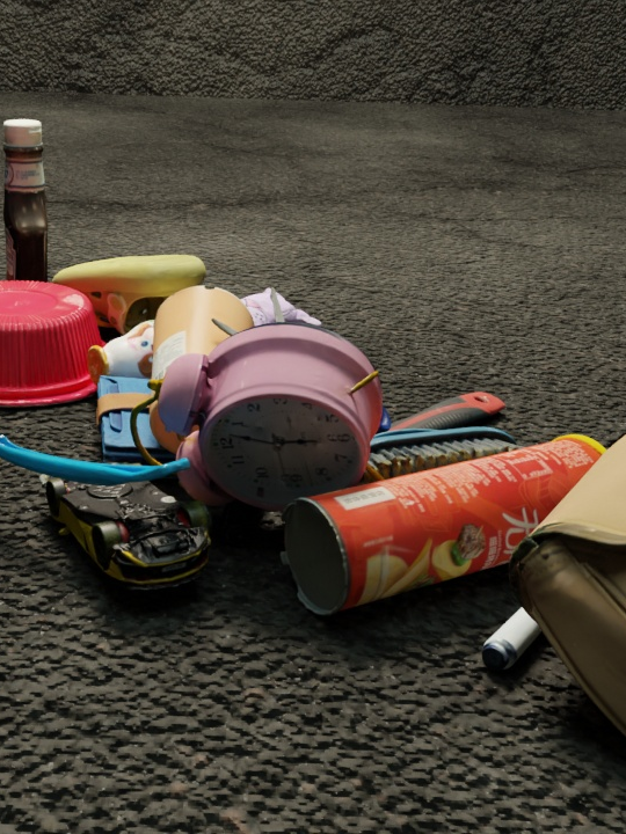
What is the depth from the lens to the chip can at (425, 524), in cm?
64.9
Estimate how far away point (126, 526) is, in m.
0.65
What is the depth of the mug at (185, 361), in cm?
76.6
